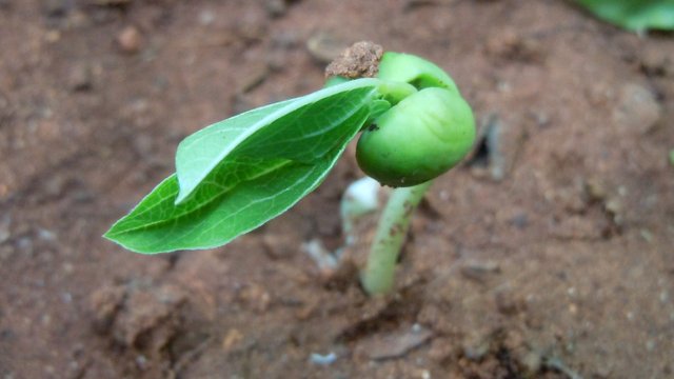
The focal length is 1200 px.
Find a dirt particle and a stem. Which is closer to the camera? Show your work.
Dirt particle: at (357, 61), depth ≈ 16.8 cm
Stem: at (391, 238), depth ≈ 20.4 cm
Comparison: 16.8 < 20.4
Closer: dirt particle
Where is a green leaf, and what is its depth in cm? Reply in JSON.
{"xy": [240, 187], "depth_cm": 17.0}
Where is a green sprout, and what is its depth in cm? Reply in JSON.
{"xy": [303, 157], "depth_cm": 16.5}
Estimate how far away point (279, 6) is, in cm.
27.0
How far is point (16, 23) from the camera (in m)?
0.258
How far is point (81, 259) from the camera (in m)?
0.223
